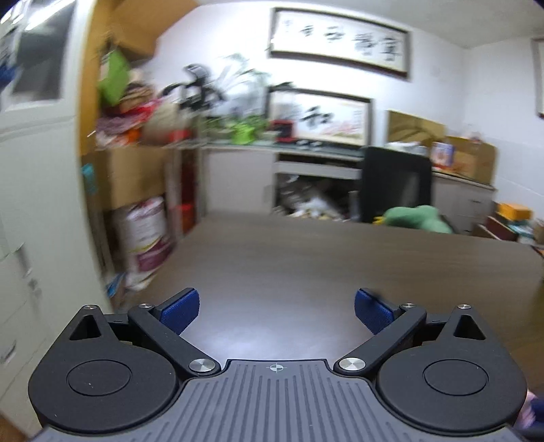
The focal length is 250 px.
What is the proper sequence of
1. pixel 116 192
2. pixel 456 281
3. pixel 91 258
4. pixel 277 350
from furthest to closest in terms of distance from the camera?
1. pixel 116 192
2. pixel 91 258
3. pixel 456 281
4. pixel 277 350

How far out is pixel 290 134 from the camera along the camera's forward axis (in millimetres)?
1686

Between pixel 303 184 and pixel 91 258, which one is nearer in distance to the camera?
pixel 91 258

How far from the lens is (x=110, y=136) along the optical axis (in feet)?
4.72

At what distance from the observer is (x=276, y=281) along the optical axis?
32.3cm

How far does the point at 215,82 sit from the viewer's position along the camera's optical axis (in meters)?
1.62

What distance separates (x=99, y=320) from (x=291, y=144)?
66.78 inches

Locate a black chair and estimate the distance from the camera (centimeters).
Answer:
(394, 183), 128.2 centimeters

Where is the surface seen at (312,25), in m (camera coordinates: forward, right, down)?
(1.566, 0.293, -1.668)

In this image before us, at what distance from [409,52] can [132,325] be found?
2472 mm

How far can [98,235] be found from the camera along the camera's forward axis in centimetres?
101.7

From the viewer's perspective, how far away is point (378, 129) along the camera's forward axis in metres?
1.87

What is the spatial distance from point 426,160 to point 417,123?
2.860 feet

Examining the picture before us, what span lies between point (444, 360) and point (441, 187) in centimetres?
177.5

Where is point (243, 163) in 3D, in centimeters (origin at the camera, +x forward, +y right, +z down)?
(147.1, -20.0, -39.3)

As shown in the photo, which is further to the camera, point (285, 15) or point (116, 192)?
point (285, 15)

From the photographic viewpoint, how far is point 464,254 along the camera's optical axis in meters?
0.43

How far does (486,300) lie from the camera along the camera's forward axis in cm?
28.2

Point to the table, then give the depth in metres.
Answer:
(306,258), 0.383 metres
